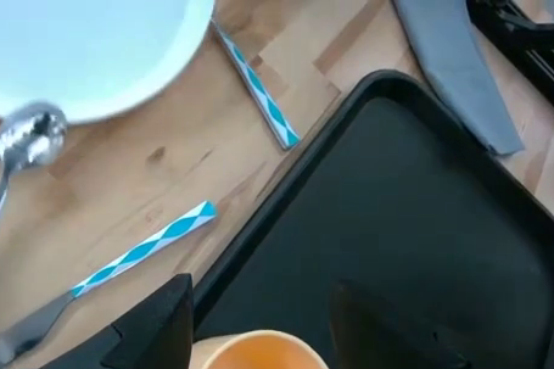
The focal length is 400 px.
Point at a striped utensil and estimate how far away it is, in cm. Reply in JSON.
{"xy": [289, 139], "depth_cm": 36.2}
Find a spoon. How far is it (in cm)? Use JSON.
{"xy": [32, 129], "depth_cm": 27.0}
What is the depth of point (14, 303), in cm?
25.1
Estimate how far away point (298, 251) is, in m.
0.337
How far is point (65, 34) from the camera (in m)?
0.314
